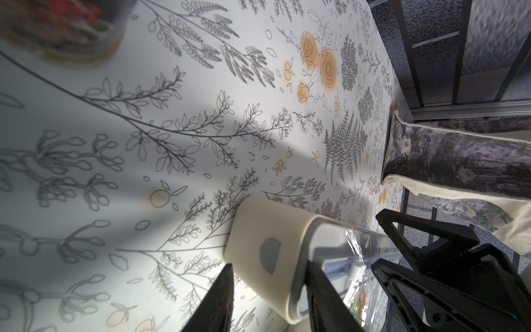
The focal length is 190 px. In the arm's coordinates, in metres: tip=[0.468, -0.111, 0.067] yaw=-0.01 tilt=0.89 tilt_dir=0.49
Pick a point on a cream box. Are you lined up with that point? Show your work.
Cream box: at (267, 259)
Going straight down, the gripper lands at: (218, 241)
Offset right in the image ≈ 0.006 m
Offset up in the image ≈ 0.000 m
Image right, in the arm's axes = (cos(yaw), sin(yaw)) = (cos(-0.01), sin(-0.01)) = (1.000, -0.010)
Image up, in the arm's axes = (-sin(yaw), cos(yaw)) = (0.010, 1.000)
Move = offset right × image right + offset up × image up = 0.006 × (1.000, -0.010) + 0.000 × (0.010, 1.000) = (0.006, 0.000) m
Target = tip + move = (0.468, -0.111) + (0.006, 0.000) = (0.474, -0.111) m
Distance to move = √(0.006² + 0.000²) = 0.006 m
Lined up (within 0.02 m)? 0.006 < 0.02, so yes
